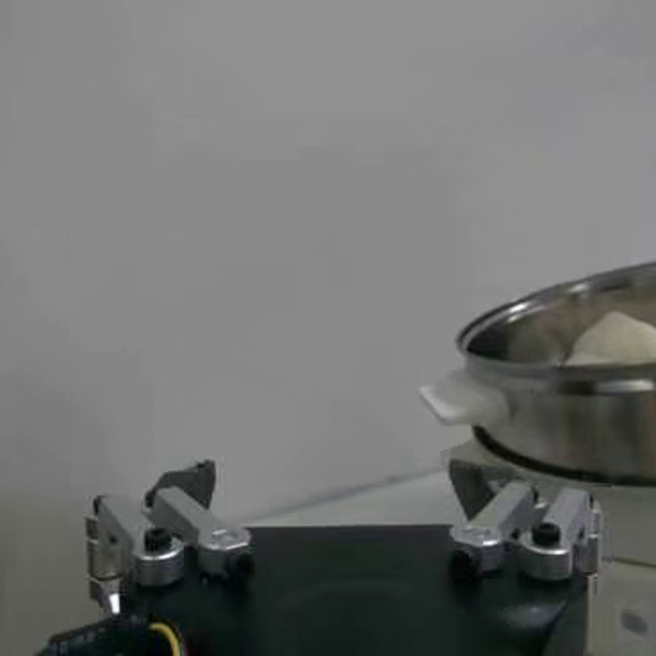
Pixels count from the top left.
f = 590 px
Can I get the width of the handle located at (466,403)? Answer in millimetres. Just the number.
41
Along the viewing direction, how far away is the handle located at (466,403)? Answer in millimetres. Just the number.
399
